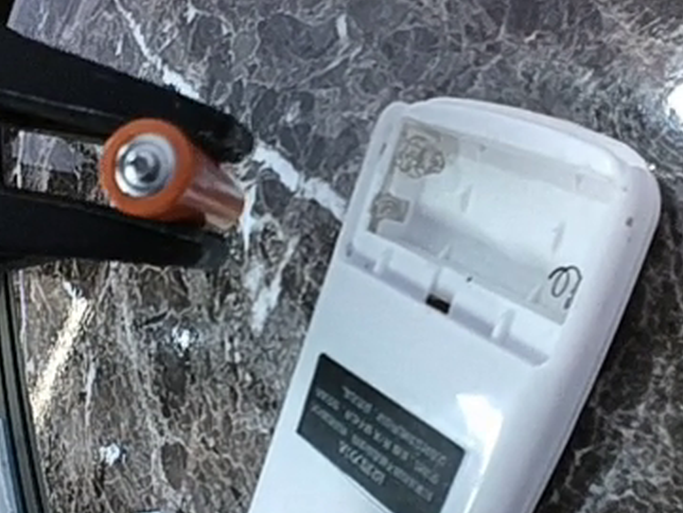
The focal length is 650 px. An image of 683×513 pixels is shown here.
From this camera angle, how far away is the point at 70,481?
0.847 feet

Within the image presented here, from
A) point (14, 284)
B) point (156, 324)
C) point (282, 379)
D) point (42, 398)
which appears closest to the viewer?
point (282, 379)

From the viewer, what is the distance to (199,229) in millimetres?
78

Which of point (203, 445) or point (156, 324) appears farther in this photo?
point (156, 324)

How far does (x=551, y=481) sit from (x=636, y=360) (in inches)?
0.99

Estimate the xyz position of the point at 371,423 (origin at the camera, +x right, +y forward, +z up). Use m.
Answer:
(0.005, 0.108, -0.028)

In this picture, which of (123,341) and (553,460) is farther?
(123,341)

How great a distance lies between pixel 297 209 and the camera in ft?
0.528

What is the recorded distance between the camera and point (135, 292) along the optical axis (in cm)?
22.5

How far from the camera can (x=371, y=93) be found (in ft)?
0.483

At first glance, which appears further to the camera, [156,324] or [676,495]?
[156,324]

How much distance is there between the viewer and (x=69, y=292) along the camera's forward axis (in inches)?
11.03

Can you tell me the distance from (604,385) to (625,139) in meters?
0.040

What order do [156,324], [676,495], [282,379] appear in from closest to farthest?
[676,495]
[282,379]
[156,324]

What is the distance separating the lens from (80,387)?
10.10 inches

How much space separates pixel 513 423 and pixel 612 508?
0.079 ft

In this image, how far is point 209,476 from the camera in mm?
175

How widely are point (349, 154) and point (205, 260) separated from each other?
0.075m

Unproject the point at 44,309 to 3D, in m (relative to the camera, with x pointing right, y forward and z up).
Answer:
(-0.152, 0.308, -0.026)

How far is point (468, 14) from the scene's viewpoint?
12.8 cm

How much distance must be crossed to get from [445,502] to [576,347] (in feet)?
0.102

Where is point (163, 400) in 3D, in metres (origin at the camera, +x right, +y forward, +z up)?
(-0.057, 0.200, -0.046)
